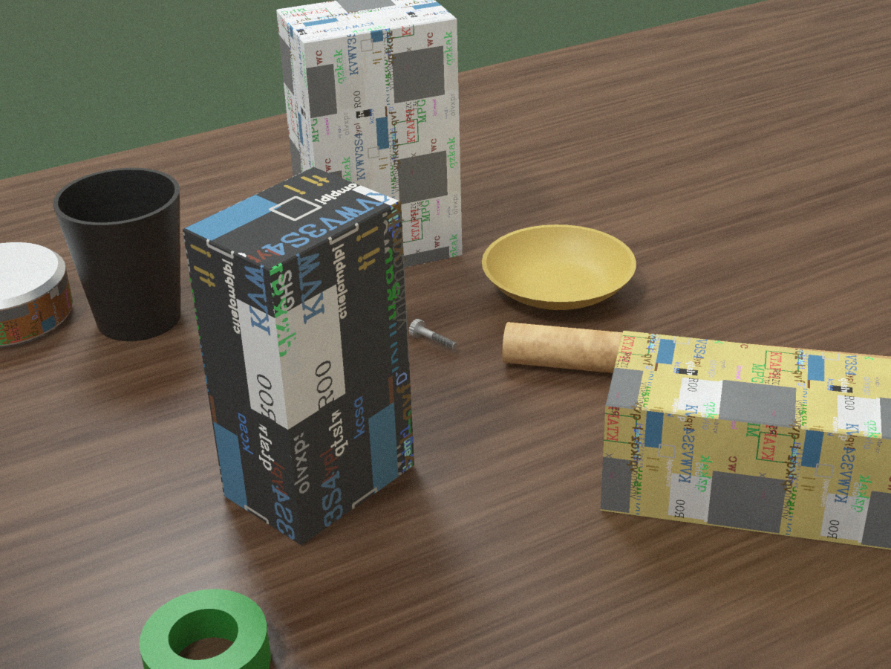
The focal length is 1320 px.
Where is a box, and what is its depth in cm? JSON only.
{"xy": [304, 348], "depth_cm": 62.6}
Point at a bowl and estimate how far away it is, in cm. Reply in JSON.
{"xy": [558, 266], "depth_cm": 90.3}
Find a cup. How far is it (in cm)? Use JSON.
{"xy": [125, 251], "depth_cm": 80.1}
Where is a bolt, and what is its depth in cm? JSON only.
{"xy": [421, 330], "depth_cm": 83.4}
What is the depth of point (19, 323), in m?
0.834
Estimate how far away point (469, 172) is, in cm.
103.7
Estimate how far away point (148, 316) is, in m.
0.837
